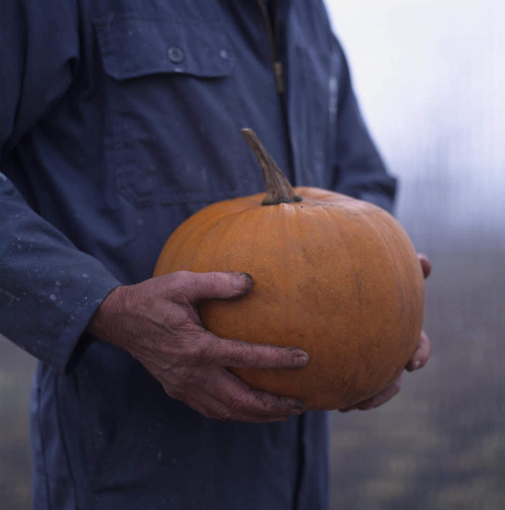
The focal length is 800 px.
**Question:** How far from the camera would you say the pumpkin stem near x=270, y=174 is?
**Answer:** 29.6 inches

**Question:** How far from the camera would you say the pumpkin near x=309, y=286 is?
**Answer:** 26.5 inches

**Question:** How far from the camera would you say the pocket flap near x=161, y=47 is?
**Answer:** 30.9 inches

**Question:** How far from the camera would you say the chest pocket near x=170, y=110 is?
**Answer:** 31.4 inches

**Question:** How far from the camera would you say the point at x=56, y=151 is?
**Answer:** 30.5 inches

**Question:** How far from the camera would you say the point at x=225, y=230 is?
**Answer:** 28.0 inches

